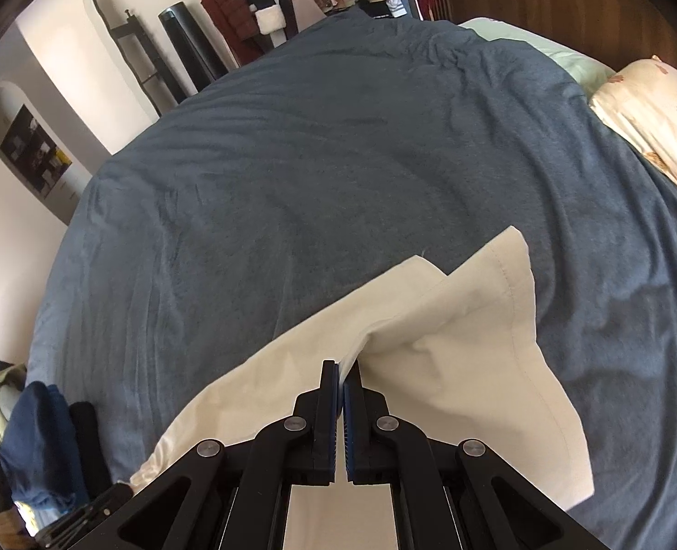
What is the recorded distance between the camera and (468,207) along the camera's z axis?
0.264m

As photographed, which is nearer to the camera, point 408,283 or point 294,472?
point 294,472

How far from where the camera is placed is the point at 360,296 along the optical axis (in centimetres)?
24.6

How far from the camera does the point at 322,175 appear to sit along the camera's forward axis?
0.353 m

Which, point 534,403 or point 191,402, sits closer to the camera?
point 534,403

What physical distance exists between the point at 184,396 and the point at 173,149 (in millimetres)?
648

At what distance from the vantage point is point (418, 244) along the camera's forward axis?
0.864ft

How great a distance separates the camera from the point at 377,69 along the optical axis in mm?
502

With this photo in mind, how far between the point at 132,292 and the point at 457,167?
48.9cm

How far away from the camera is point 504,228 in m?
0.239

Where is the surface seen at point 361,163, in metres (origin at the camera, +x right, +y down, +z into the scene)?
(0.030, -0.144, 0.345)

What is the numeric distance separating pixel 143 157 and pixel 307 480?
3.186 feet

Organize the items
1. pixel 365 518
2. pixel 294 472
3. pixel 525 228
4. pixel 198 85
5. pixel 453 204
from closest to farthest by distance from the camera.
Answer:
pixel 294 472, pixel 365 518, pixel 525 228, pixel 453 204, pixel 198 85

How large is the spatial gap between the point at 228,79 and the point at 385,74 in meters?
0.672

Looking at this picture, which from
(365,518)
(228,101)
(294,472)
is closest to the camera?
(294,472)

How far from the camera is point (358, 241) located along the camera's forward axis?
11.19 inches

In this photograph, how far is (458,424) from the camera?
16.1cm

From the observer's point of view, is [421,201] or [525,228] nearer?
[525,228]

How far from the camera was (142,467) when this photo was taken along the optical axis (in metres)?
0.205

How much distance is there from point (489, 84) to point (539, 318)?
41.4 centimetres

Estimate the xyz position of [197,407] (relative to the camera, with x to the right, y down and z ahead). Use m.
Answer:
(-0.139, 0.128, 0.231)

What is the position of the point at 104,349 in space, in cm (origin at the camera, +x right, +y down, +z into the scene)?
(-36.9, 11.0, 32.1)

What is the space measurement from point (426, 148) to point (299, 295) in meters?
0.243
